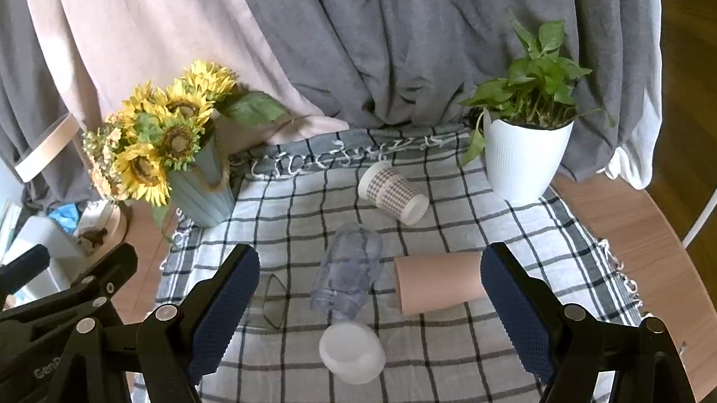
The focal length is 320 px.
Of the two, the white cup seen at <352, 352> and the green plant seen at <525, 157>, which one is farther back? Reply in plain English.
The green plant is more distant.
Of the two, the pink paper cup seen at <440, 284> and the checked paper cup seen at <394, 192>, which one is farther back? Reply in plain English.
The checked paper cup is more distant.
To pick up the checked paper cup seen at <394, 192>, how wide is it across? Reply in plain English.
Roughly 5.8 centimeters.
